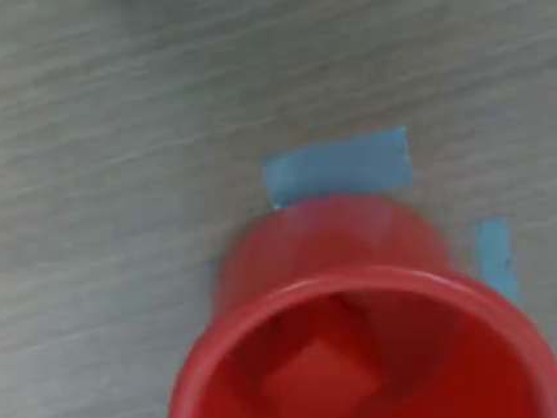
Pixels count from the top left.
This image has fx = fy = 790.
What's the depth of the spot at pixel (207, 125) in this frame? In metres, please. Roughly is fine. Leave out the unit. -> 0.24
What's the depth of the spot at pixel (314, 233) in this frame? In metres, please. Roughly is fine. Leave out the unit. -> 0.21
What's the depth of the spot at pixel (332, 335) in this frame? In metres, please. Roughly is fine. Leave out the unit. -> 0.24
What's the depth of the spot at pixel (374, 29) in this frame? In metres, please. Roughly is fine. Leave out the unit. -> 0.23
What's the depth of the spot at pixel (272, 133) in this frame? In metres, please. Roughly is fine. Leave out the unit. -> 0.24
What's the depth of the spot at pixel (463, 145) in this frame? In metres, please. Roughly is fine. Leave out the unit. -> 0.24
